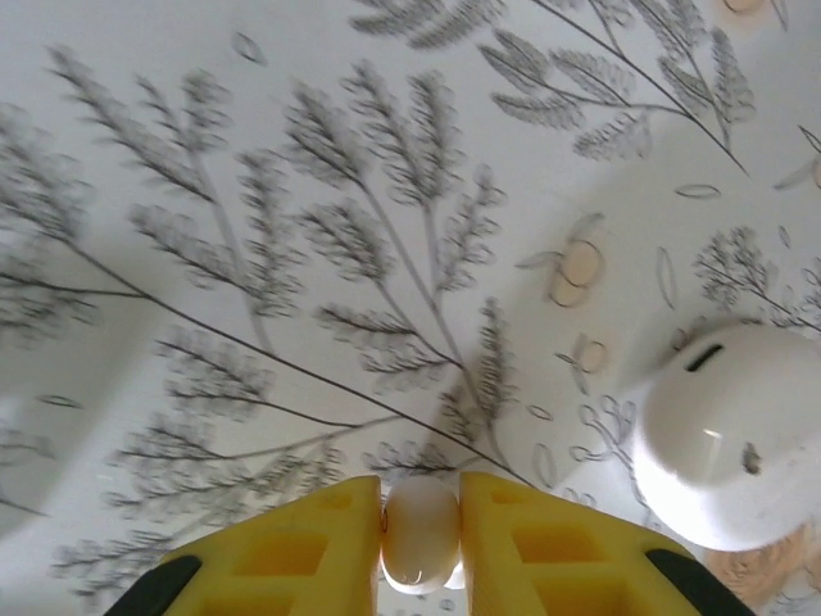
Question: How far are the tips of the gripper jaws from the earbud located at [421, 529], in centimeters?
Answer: The distance separating the earbud located at [421, 529] from the fingertips is 0.5 cm.

